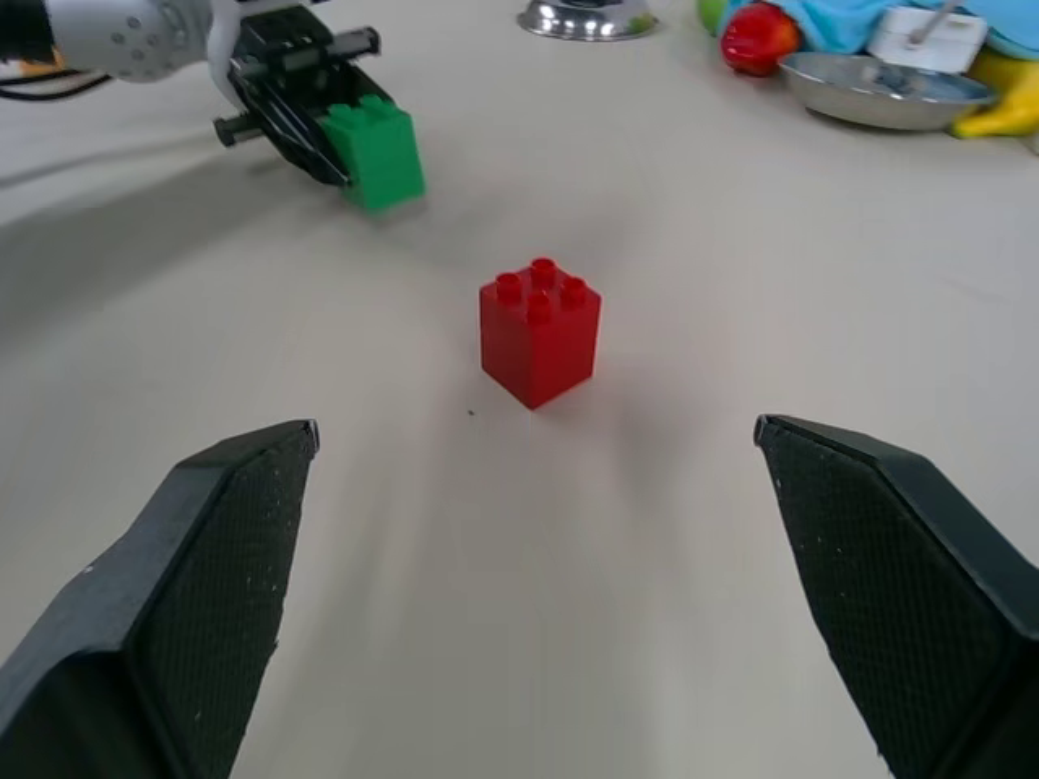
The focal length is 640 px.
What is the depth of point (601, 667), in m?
0.165
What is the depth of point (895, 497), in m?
0.070
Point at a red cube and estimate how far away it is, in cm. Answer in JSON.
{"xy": [539, 333], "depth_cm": 21.5}
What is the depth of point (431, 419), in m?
0.238
